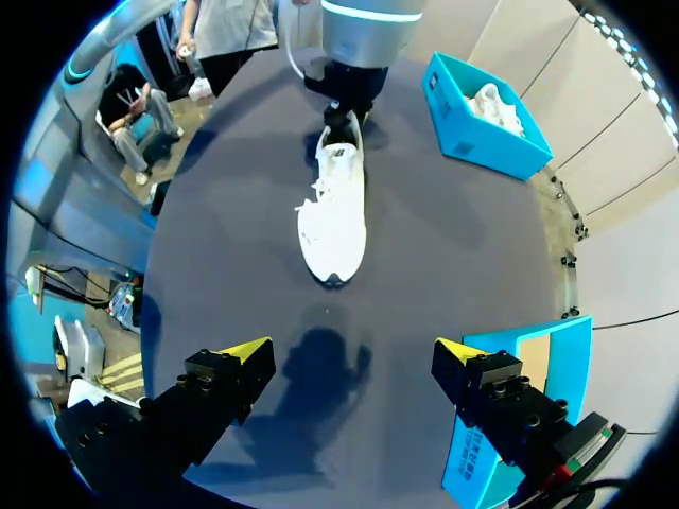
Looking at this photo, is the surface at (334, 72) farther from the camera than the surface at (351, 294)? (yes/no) No.
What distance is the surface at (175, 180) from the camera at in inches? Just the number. 14.6
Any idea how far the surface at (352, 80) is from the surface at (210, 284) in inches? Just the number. 15.2
